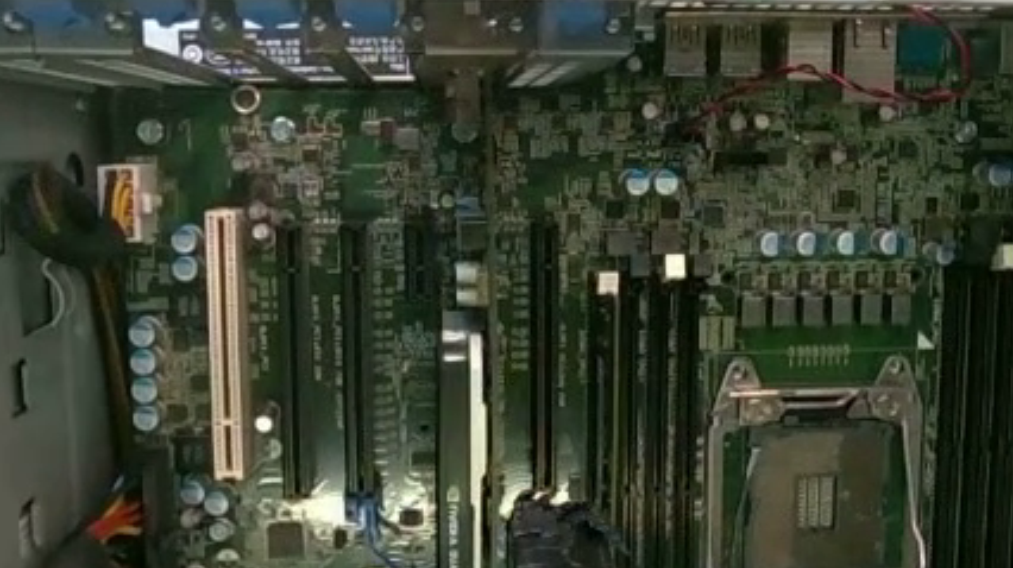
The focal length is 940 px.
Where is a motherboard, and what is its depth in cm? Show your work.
Pixel: (638, 288)
Endpoints: (131, 345), (941, 312)
Span in pixels = √((941 − 131)² + (345 − 312)²) = 811 px
True span ≈ 27.2 cm
Depth = focal length × true span ÷ span in pixels = 940 × 27.2 ÷ 811 = 31.5 cm
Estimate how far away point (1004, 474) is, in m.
0.327
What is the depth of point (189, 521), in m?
0.301
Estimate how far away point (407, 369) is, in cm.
31.1
